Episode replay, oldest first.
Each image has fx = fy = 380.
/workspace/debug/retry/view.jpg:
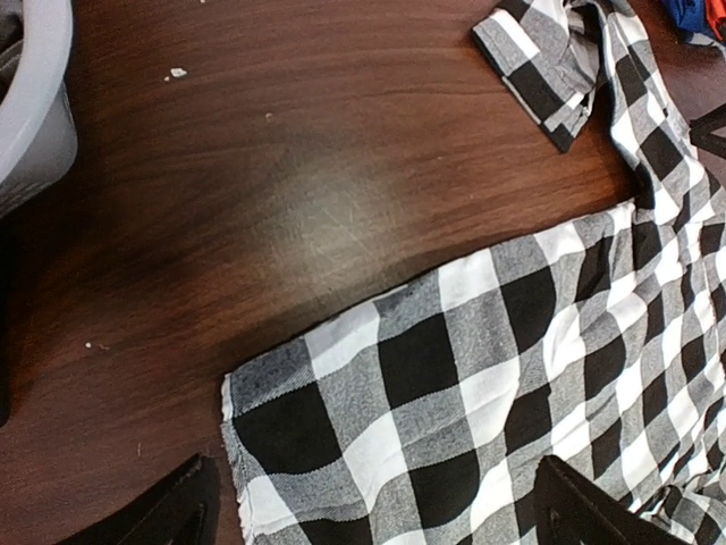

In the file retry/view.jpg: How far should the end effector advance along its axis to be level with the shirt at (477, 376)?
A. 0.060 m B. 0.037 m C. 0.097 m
C

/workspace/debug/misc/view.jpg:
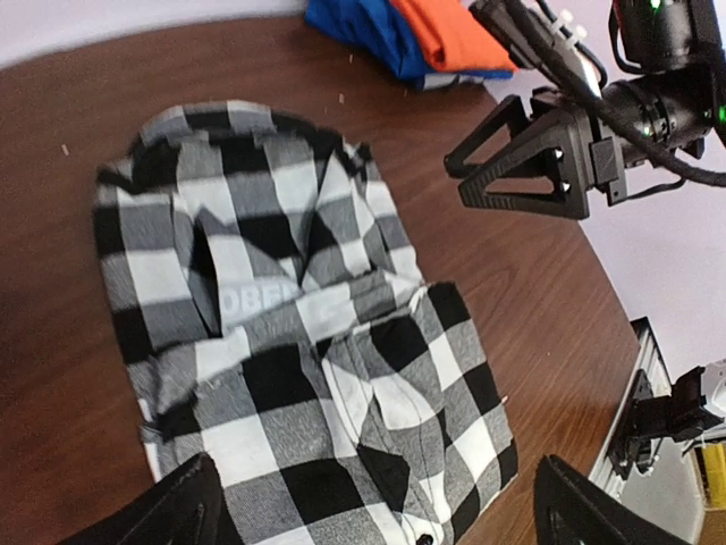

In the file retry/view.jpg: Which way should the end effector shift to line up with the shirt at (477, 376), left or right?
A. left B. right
B

